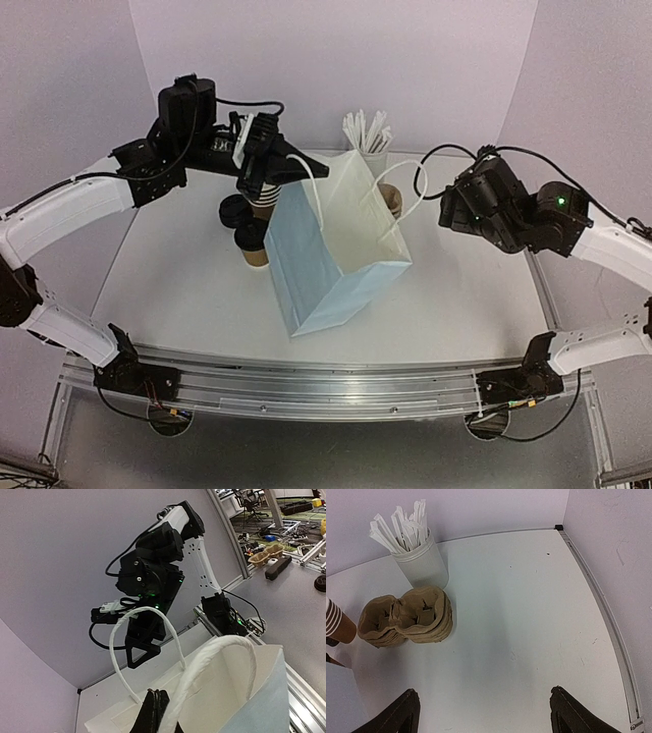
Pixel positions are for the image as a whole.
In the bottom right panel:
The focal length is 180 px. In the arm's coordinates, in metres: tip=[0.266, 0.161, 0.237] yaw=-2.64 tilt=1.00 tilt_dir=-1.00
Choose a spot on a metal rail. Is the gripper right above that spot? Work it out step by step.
Metal rail: at (610, 631)
Where the gripper would land: (498, 703)
Gap right in the picture: about 0.288 m
Gap up in the picture: about 0.130 m
Picture right, in the arm's axes = (cos(yaw), sin(yaw)) = (cos(-2.64), sin(-2.64)) = (-0.877, -0.481)
Picture up, in the arm's axes = (-sin(yaw), cos(yaw)) = (0.481, -0.877)
Move = gap right * picture right + gap up * picture up = 0.288 * (-0.877, -0.481) + 0.130 * (0.481, -0.877) = (-0.190, -0.253) m
New position = tip + move = (0.266, 0.161) + (-0.190, -0.253) = (0.076, -0.092) m
Distance to move = sqrt((-0.190)^2 + (-0.253)^2) = 0.316 m
Lined up (within 0.02 m)? 0.316 >= 0.02, so no
